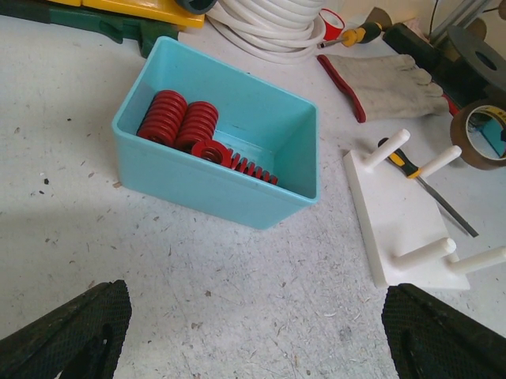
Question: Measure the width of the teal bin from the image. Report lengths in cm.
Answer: Maybe 14.2 cm.

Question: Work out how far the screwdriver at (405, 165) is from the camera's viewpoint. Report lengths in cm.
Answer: Estimated at 37.4 cm.

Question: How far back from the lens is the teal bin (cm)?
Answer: Roughly 29.2 cm.

